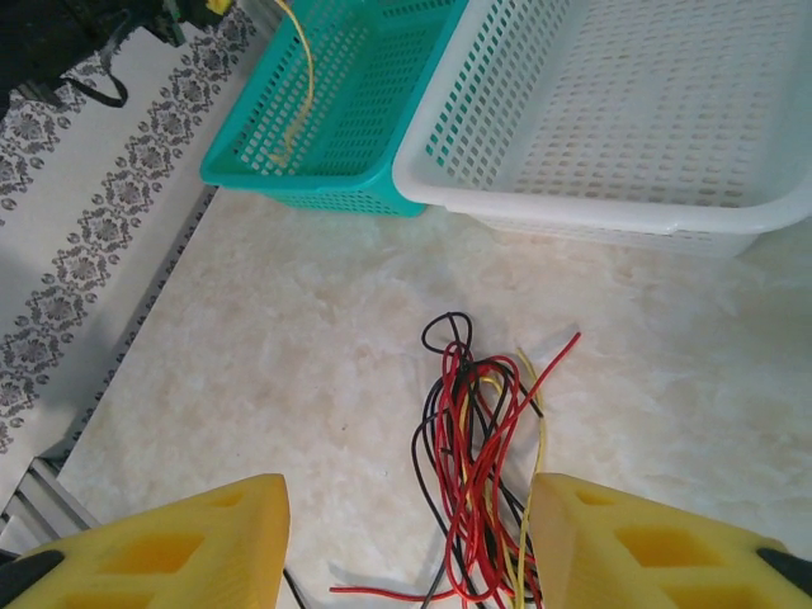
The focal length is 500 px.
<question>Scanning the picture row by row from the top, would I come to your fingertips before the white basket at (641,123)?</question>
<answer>no</answer>
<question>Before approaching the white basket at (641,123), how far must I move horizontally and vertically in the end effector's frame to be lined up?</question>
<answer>right by 19.0 cm, then up by 3.4 cm</answer>
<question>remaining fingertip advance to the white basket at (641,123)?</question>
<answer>35.4 cm</answer>
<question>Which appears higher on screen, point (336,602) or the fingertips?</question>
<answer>the fingertips</answer>
